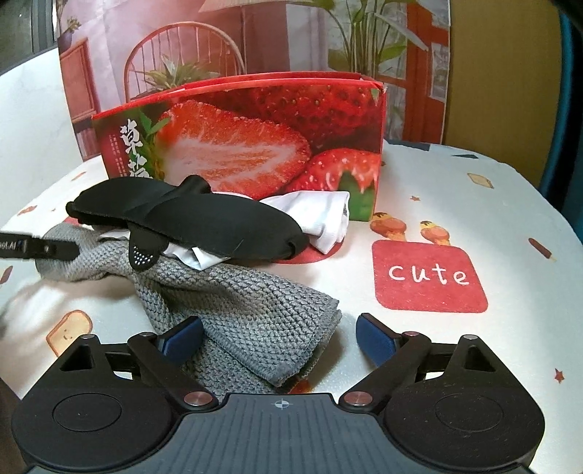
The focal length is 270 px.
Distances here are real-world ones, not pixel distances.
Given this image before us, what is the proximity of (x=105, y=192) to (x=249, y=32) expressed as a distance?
0.587 metres

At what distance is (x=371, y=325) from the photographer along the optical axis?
0.384 ft

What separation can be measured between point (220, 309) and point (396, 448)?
13.2 centimetres

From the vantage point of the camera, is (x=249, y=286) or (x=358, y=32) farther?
(x=358, y=32)

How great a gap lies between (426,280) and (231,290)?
14.9 centimetres

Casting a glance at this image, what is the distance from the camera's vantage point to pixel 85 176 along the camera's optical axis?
1.550 ft

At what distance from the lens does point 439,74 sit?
18.44 inches

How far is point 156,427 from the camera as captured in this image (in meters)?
0.043

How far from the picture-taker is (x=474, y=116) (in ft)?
1.593

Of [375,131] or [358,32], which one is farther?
[358,32]

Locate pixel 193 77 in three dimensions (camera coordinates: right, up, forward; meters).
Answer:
(-0.236, 0.496, 0.621)

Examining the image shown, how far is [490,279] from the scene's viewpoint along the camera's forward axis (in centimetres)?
18.3

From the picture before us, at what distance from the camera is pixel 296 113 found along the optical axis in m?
0.204

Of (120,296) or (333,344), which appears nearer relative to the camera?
(333,344)

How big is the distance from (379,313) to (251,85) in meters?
0.204

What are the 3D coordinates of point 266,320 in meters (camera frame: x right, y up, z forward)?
(-0.006, -0.036, 0.144)

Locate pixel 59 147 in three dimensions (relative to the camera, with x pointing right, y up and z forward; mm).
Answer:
(-991, 482, 861)

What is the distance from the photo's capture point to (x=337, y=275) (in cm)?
20.5

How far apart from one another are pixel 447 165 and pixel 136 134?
18.23 inches

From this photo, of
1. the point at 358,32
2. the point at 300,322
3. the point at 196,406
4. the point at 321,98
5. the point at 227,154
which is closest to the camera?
the point at 196,406

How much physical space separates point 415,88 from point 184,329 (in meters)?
0.709

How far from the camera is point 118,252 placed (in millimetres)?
186

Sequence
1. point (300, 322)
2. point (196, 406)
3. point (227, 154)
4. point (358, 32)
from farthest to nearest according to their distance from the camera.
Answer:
point (358, 32) > point (227, 154) > point (300, 322) > point (196, 406)
